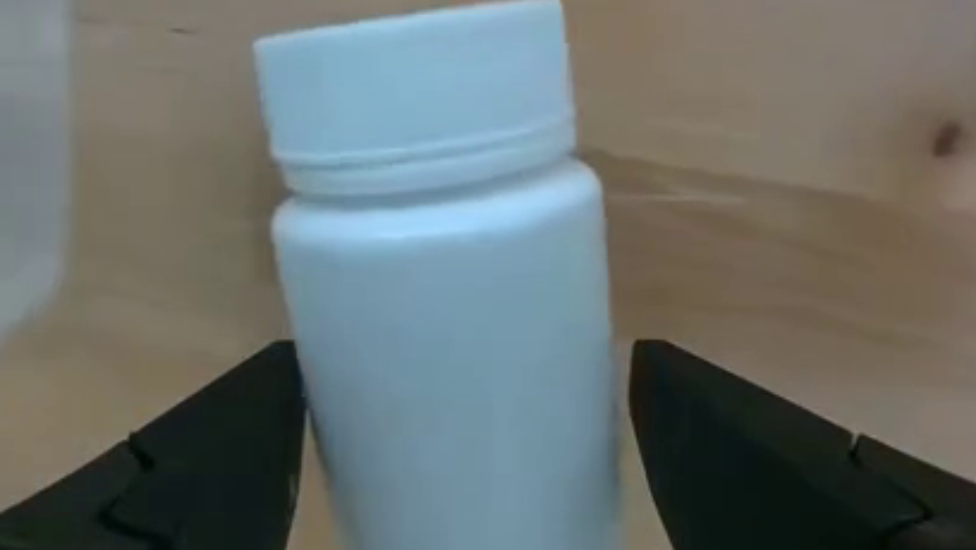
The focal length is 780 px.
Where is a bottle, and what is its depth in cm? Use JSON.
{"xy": [441, 242], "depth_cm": 7.5}
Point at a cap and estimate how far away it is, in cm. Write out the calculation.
Pixel: (412, 99)
Edges: (266, 123), (567, 80)
Size in pixels = √((567 - 266)² + (123 - 80)²) = 304 px
True size ≈ 3.1 cm
Depth = focal length · true size / size in pixels = 780 · 3.1 / 304 = 8.0 cm
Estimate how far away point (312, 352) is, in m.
0.086
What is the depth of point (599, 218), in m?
0.084
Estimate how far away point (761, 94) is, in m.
0.105
